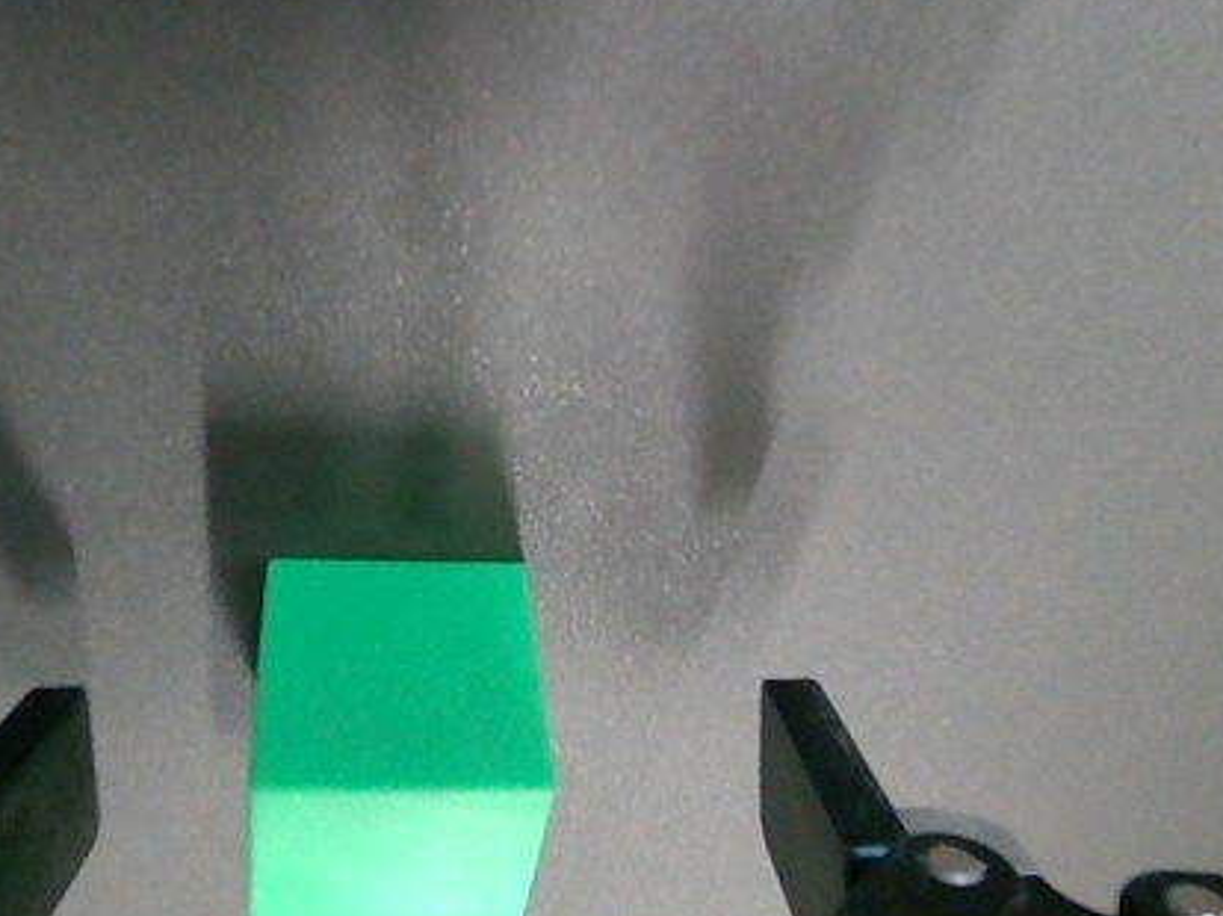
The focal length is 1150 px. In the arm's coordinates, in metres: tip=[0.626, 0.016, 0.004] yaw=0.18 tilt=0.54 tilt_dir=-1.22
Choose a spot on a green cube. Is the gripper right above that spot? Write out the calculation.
Green cube: pixel (406, 749)
Going straight down, the gripper lands at: (430, 758)
Gap right in the picture ≈ -0.002 m
Gap up in the picture ≈ 0.029 m
Picture right, in the arm's axes = (cos(yaw), sin(yaw)) = (cos(0.18), sin(0.18)) = (0.984, 0.179)
Picture up, in the arm's axes = (-sin(yaw), cos(yaw)) = (-0.179, 0.984)
Move = gap right · picture right + gap up · picture up = -0.002 · (0.984, 0.179) + 0.029 · (-0.179, 0.984) = (-0.007, 0.028) m
Goal = tip + move = (0.626, 0.016) + (-0.007, 0.028) = (0.619, 0.044) m
Distance to move = √((-0.007)² + 0.028²) = 0.029 m
Lined up (within 0.02 m)? 0.029 ≥ 0.02, so no
